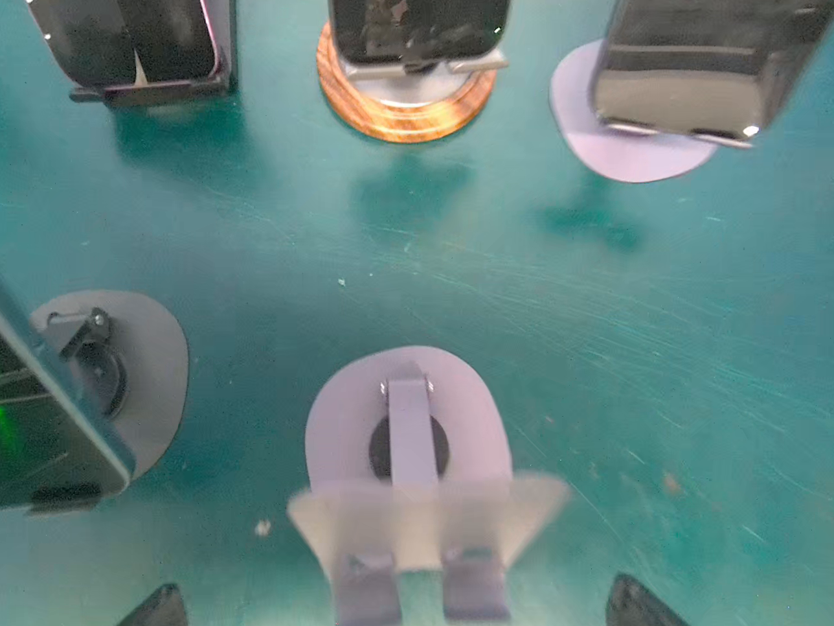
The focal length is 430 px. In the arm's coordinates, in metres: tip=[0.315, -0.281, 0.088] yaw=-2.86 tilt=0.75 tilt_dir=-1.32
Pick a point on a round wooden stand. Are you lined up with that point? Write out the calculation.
Round wooden stand: at (385, 122)
Spot straight below the gripper: (382, 555)
Gap right in the image: about 0.002 m
Gap up in the image: about 0.180 m
Image right, in the arm's axes = (cos(yaw), sin(yaw)) = (cos(-2.86), sin(-2.86)) = (-0.961, -0.278)
Image up, in the arm's axes = (-sin(yaw), cos(yaw)) = (0.278, -0.961)
Move = gap right * image right + gap up * image up = 0.002 * (-0.961, -0.278) + 0.180 * (0.278, -0.961) = (0.048, -0.174) m
Goal = tip + move = (0.315, -0.281) + (0.048, -0.174) = (0.363, -0.455) m
Distance to move = sqrt(0.048^2 + (-0.174)^2) = 0.180 m
Lined up (within 0.02 m)? 0.180 >= 0.02, so no
